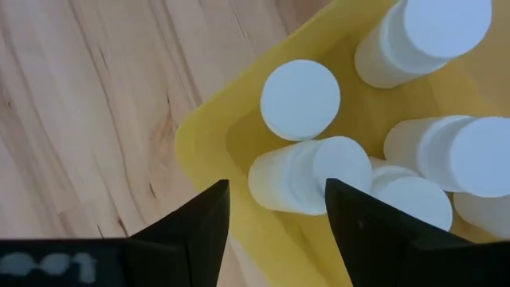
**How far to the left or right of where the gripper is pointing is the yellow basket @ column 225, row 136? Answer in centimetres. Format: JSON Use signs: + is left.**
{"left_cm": 3.4}

